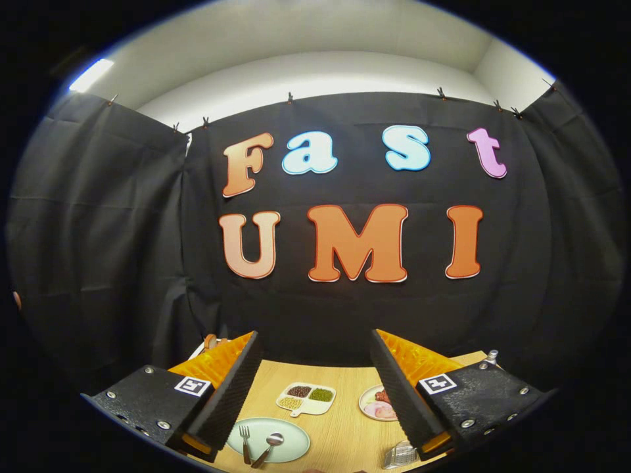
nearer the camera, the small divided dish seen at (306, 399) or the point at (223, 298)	the small divided dish seen at (306, 399)
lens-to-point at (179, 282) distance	0.925 m
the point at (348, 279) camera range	0.775 m
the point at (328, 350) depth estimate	0.789 m
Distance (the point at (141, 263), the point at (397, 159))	1.231 m
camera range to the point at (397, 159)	0.729 m
